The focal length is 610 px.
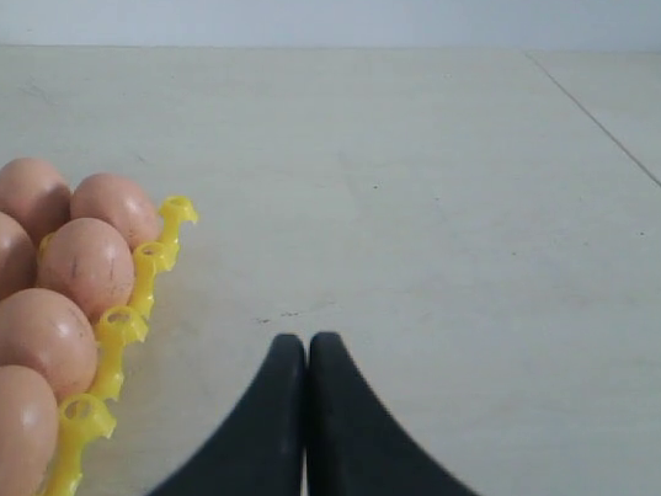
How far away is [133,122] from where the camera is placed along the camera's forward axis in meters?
0.514

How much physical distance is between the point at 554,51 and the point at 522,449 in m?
0.550

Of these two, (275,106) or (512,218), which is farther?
(275,106)

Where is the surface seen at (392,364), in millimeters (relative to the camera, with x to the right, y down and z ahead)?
(34, 65, 343)

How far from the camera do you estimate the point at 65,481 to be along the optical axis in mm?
236

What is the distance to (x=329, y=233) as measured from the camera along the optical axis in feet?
1.405

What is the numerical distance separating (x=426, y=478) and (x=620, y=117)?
0.607 meters

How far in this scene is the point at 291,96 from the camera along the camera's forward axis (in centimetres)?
57.8

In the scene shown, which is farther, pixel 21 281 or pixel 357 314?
pixel 357 314

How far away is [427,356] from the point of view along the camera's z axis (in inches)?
13.76

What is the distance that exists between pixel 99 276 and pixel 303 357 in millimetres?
211

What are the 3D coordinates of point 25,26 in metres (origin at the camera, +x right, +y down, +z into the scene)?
(-0.308, -0.224, 0.598)

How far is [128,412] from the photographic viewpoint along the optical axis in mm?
306

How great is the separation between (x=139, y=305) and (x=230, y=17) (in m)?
0.413

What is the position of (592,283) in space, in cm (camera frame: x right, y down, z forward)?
(17.2, 2.3, 40.8)

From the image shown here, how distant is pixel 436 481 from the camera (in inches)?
2.85

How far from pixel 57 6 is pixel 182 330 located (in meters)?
0.418

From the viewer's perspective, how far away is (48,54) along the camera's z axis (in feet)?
1.970

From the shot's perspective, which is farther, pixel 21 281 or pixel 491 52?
pixel 491 52

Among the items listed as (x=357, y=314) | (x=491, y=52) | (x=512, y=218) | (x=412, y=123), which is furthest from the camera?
(x=491, y=52)

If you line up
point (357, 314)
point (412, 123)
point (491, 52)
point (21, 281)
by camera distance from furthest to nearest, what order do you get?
point (491, 52), point (412, 123), point (357, 314), point (21, 281)

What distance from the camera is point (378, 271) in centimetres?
40.1

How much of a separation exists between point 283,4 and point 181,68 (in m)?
0.126
